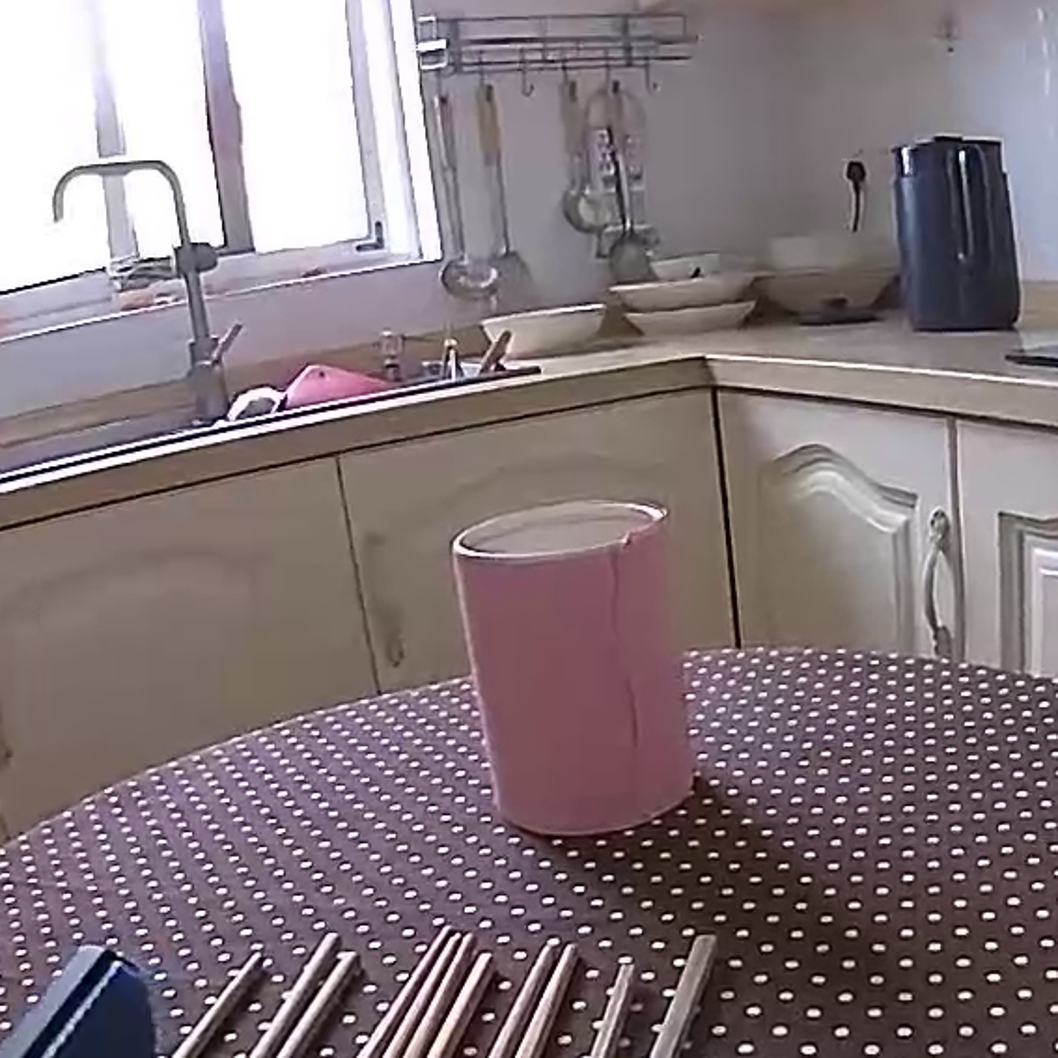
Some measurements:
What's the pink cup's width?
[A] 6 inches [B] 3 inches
[B] 3 inches
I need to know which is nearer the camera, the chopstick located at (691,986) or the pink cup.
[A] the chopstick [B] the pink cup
[A] the chopstick
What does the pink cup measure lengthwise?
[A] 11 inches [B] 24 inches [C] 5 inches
[C] 5 inches
